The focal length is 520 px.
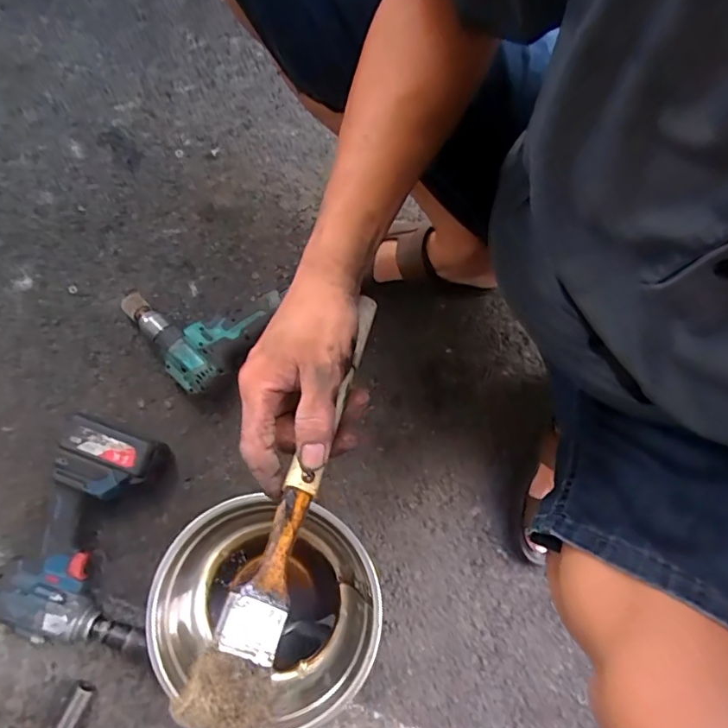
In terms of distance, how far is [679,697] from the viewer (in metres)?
0.258

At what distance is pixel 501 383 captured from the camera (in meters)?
0.713

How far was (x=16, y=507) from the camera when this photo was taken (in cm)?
63.9

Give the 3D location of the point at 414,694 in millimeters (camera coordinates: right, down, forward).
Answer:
(61, 401, 617)

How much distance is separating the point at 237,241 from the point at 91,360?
0.256 meters

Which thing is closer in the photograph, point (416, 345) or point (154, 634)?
point (154, 634)

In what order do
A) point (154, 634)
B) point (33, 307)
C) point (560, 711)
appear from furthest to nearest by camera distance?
1. point (33, 307)
2. point (560, 711)
3. point (154, 634)

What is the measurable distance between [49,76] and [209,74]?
236mm

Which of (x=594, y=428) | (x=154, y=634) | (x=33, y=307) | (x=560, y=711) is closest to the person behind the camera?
(x=594, y=428)

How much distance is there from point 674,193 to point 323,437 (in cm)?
21.7

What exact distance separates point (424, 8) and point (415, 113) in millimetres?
57

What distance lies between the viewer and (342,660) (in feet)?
1.891

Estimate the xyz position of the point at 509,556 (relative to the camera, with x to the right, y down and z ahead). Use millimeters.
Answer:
(186, 247, 660)

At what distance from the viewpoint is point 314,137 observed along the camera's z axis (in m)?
0.784

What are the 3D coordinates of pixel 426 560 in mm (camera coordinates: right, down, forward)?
(79, 251, 658)

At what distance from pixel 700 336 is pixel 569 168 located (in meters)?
0.105

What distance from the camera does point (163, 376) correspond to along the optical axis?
2.264ft

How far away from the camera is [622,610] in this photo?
0.305 m

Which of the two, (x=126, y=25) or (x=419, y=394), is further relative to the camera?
(x=126, y=25)

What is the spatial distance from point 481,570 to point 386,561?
0.121 metres

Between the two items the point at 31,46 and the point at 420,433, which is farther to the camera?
the point at 31,46

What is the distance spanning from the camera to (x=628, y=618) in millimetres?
299

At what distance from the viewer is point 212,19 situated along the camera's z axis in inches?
32.69
